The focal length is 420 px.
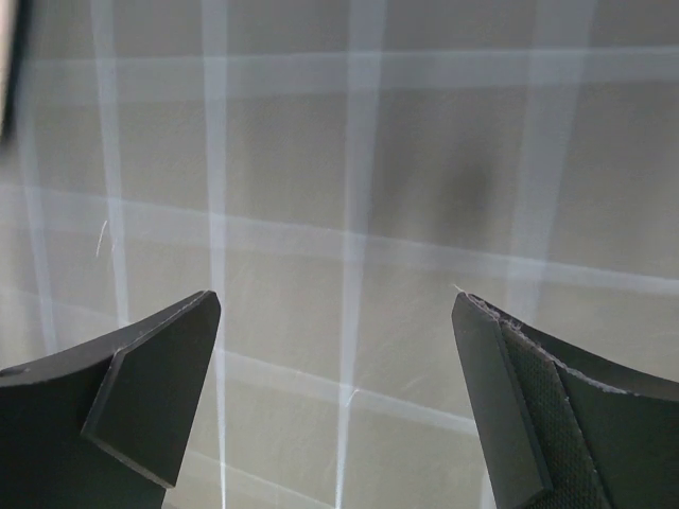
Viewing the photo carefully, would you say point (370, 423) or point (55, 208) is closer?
point (370, 423)

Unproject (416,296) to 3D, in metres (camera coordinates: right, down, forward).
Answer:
(0.049, 0.028, 0.270)

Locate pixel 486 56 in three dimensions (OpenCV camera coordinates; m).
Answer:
(0.081, -0.110, 0.230)

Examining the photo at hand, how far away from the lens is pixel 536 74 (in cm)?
22.3

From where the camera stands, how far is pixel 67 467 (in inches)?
2.81

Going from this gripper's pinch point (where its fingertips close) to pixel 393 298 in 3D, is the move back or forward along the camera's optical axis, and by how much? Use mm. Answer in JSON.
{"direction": "forward", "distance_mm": 127}

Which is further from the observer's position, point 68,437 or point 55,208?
point 55,208

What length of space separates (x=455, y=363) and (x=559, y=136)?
0.149 m

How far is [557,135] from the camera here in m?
0.225

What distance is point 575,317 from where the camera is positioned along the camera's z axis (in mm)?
239

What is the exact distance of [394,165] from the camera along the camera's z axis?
0.851ft

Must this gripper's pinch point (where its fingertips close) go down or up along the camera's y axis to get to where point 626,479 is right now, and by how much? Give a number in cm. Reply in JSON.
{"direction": "down", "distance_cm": 1.6}

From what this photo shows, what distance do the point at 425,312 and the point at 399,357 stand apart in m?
0.038

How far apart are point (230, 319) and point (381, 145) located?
0.176 metres

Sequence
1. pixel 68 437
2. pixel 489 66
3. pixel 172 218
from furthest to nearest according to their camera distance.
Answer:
pixel 172 218 > pixel 489 66 > pixel 68 437

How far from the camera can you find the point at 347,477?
316mm

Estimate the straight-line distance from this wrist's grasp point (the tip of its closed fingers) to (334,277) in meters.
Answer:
0.139

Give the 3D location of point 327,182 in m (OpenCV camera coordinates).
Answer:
(-0.009, -0.047, 0.277)

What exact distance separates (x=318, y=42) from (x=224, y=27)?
7.2cm

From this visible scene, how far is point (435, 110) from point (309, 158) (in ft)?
0.284

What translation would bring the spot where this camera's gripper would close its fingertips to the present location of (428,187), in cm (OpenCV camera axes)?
(5.6, -5.9, 10.5)

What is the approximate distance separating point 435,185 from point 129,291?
273 mm

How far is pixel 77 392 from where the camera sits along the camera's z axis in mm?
71

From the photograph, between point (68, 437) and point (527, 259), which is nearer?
point (68, 437)

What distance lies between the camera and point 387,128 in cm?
25.7

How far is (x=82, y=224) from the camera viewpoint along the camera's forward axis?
364mm

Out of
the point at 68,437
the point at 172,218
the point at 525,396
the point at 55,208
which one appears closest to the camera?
the point at 68,437
